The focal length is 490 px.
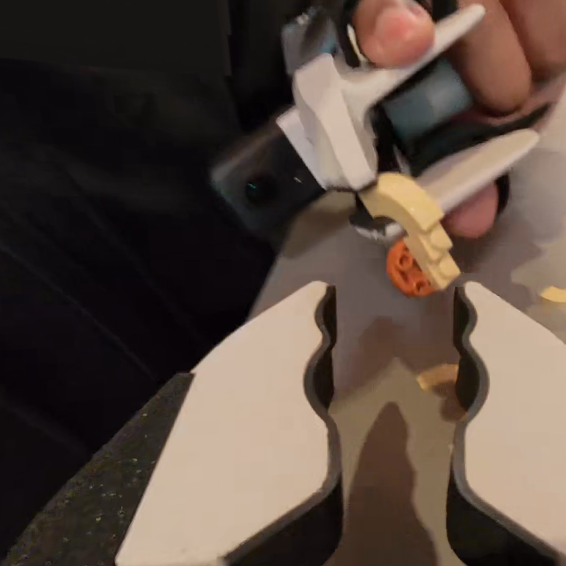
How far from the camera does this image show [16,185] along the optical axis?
0.727 ft

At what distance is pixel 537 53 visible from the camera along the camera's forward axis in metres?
0.17

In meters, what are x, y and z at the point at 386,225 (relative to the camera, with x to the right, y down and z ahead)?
(0.027, -0.014, 0.123)

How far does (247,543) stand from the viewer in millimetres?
64

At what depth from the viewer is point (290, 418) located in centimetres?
8.4

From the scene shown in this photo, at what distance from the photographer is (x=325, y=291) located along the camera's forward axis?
0.12m

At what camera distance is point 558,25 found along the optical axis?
0.16 m

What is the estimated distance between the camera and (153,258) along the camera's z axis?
0.26 metres

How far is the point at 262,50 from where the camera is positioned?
1.142 feet

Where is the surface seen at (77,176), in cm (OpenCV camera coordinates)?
(-8.3, -4.4, 24.3)

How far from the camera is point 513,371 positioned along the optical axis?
86mm
